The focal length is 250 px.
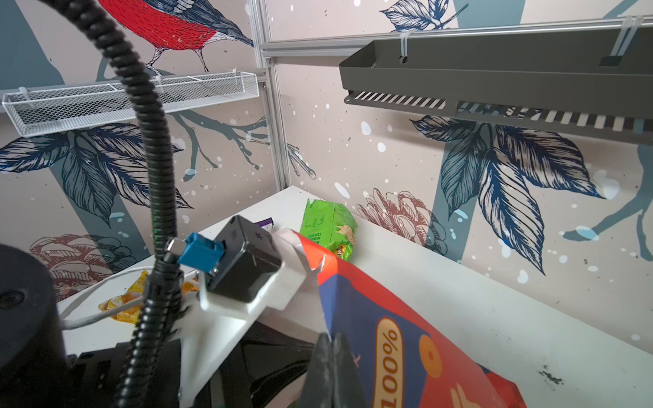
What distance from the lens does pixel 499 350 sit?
1.317ft

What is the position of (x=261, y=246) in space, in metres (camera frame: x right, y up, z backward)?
(-0.033, -0.020, -0.127)

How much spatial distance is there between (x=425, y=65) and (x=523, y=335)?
0.468 m

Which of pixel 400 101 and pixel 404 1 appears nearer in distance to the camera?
pixel 400 101

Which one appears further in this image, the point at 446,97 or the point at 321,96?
the point at 321,96

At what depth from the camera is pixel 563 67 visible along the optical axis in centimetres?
31.7

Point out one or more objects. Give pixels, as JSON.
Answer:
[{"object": "red paper bag", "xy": [420, 349]}]

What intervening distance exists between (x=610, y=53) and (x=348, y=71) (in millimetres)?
325

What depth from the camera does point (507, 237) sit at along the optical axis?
1.614ft

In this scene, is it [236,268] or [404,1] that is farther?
[404,1]

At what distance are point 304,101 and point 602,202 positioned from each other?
26.63 inches

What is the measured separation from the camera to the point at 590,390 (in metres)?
0.349

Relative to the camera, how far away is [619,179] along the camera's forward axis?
0.355 meters

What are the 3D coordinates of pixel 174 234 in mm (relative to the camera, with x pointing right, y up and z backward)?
(-72, -14, -120)

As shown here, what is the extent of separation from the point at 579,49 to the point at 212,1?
74.8 centimetres

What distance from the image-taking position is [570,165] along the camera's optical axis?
389mm

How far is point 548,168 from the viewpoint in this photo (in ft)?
1.344

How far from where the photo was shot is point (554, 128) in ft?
0.889
